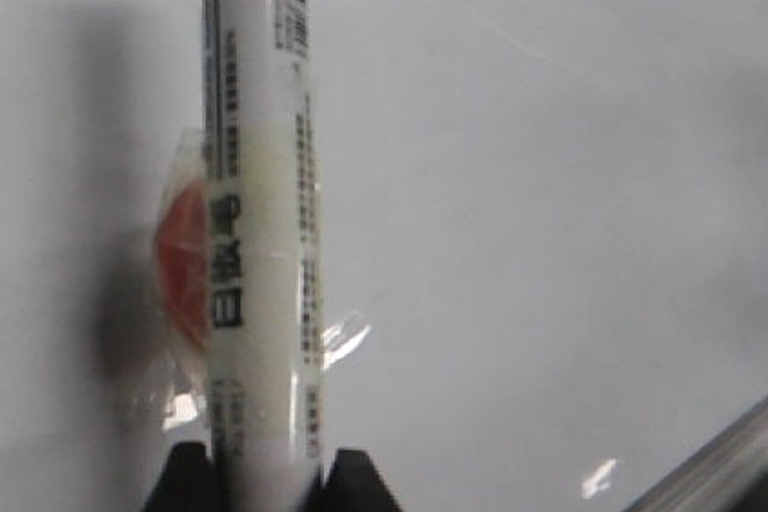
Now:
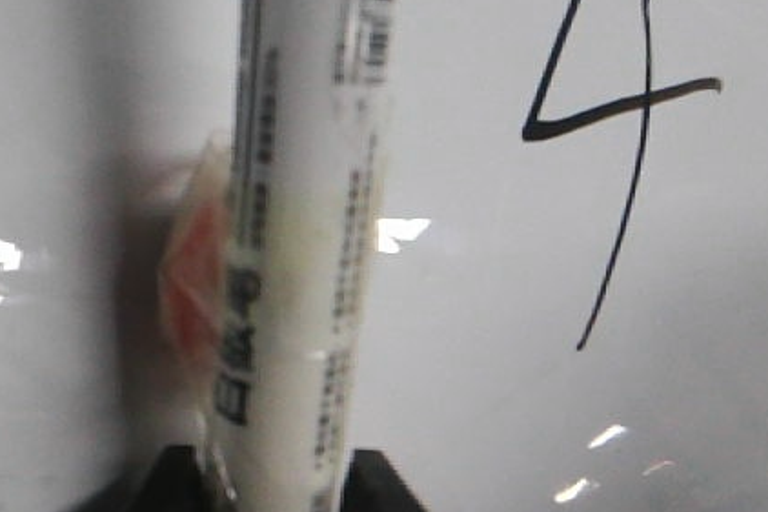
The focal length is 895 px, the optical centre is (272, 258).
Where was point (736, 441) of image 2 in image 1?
[577, 356]
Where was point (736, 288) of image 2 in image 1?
[519, 218]
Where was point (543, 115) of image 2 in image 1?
hidden
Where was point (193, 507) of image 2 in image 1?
on the gripper
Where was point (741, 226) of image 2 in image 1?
[502, 163]
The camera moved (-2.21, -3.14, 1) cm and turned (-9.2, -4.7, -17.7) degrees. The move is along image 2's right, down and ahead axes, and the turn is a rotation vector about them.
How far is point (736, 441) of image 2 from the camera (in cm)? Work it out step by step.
Match in image 1: (577, 356)
Lens distortion: small
With the camera's turn undone = (577, 356) rotated by (9.2, 4.7, 17.7) degrees = (632, 316)
Disparity in y = 316 - 441 = -125 px
Pixels from centre = 316 - 258 = 58 px
Depth = (focal length · move down - pixels from centre · move ahead) / disparity = (895 · (-3.14) - 58 · 1) / (-125) = (-2810.3 - 58) / (-125) = -2868.3 / (-125) = 22.9 cm
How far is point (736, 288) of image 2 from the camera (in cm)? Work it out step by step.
Match in image 1: (519, 218)
Lens distortion: small
With the camera's turn undone = (519, 218) rotated by (9.2, 4.7, 17.7) degrees = (626, 164)
Disparity in y = 164 - 288 = -124 px
Pixels from centre = 164 - 258 = -94 px
Depth = (focal length · move down - pixels from centre · move ahead) / disparity = (895 · (-3.14) - (-94) · 1) / (-124) = (-2810.3 - (-94)) / (-124) = -2716.3 / (-124) = 21.9 cm
